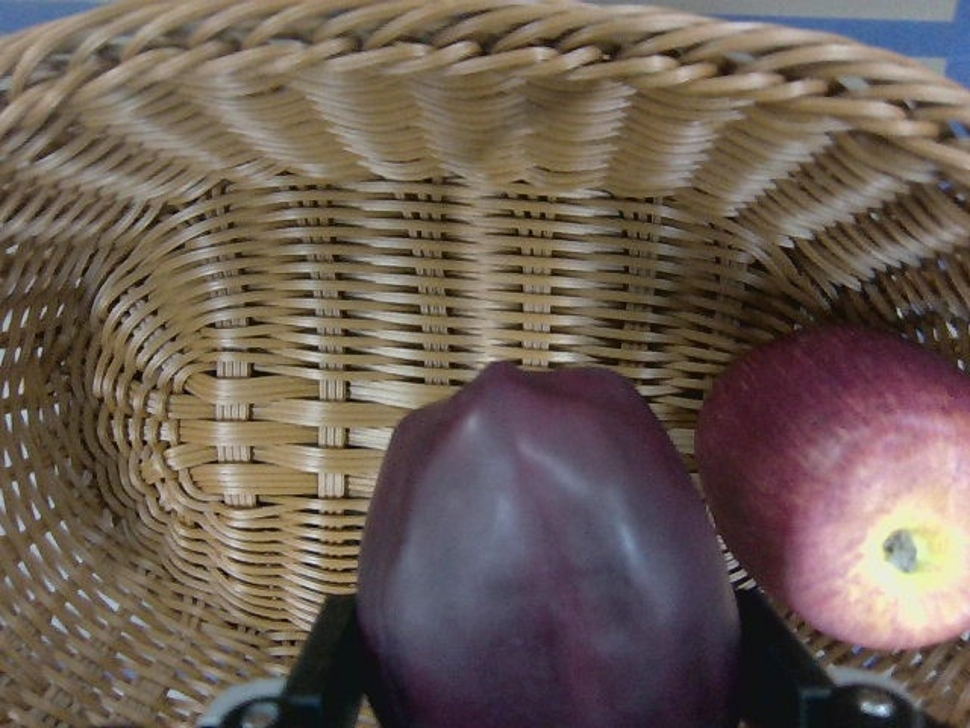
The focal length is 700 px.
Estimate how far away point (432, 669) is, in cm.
13.0
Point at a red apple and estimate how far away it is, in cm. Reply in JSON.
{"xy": [834, 431], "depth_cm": 16.3}
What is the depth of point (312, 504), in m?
0.24
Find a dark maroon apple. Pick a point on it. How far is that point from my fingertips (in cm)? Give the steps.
Where the fingertips would meet: pixel (539, 618), depth ≈ 16.0 cm
Dark maroon apple: pixel (543, 572), depth ≈ 13.2 cm
Ahead = object depth - fingertip depth = 13.2 - 16.0 = -2.8 cm
Right of the fingertips ≈ -0.1 cm
Down from the fingertips ≈ -1.9 cm
Total distance = √(ahead² + right² + down²) = √((-2.8)² + (-0.1)² + (-1.9)²) = 3.4 cm
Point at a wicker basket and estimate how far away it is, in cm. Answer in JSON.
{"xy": [284, 213], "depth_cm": 21.5}
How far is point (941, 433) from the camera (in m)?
0.16
